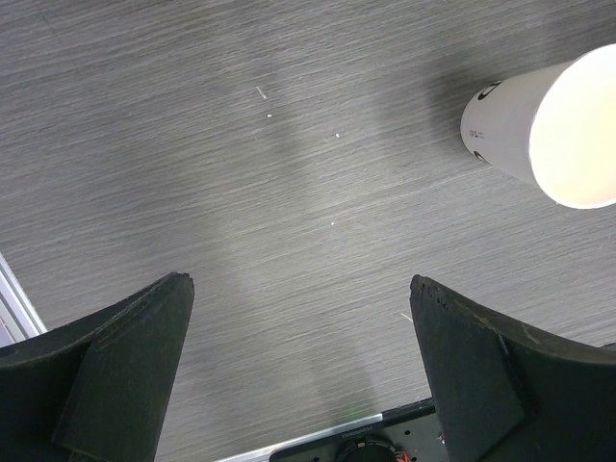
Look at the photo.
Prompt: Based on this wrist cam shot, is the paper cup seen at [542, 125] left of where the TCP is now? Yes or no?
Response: no

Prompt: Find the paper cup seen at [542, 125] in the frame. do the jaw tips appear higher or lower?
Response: lower

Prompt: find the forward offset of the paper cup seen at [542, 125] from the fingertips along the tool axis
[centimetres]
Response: 9.2

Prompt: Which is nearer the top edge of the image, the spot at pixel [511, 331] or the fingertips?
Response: the fingertips

